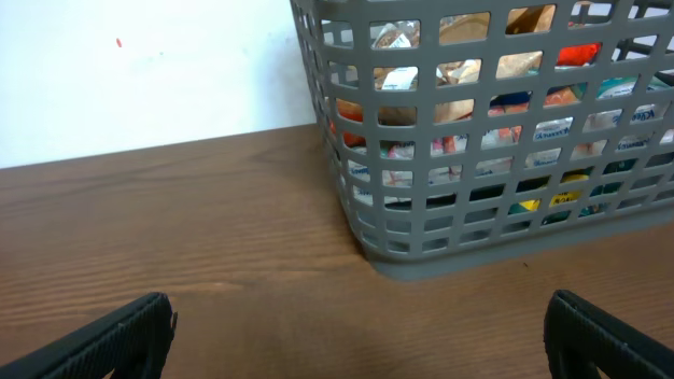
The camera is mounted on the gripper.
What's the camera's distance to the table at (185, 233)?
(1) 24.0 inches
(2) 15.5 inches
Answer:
2
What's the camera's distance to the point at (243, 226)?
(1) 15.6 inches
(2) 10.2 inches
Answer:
1
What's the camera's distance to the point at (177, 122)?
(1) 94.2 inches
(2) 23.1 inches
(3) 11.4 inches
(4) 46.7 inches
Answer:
2
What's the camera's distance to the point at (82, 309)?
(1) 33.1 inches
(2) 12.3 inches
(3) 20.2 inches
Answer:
2
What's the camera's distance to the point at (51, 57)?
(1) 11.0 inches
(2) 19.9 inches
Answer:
2
